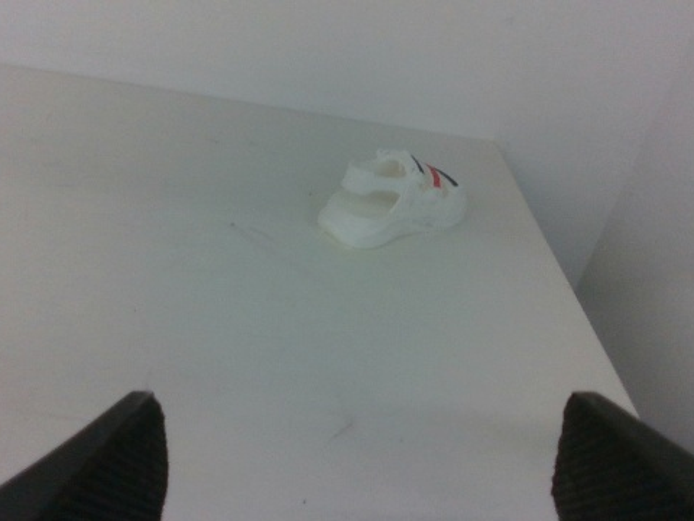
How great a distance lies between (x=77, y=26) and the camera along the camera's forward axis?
0.600 meters

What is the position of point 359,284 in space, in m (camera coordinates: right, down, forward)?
(0.008, 0.015, 0.416)

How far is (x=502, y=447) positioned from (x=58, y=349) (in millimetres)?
224

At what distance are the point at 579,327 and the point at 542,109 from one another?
0.302 meters

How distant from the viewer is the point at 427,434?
0.319 meters

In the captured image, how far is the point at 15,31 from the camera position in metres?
0.601

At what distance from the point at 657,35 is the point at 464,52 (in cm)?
17.5

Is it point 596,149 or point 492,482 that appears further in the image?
point 596,149

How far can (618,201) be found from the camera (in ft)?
2.299

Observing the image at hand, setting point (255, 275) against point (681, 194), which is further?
point (681, 194)

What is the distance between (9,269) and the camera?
367 millimetres

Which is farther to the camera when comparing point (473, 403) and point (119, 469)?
point (473, 403)

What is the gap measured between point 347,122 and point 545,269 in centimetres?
26.0

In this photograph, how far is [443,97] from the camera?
64.3 cm

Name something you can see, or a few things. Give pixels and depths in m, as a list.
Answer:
- shoe (392, 201): 0.480 m

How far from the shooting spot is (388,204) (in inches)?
18.77

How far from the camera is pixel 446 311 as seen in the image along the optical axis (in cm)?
40.7

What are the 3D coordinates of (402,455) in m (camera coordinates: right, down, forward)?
(0.026, 0.091, 0.306)
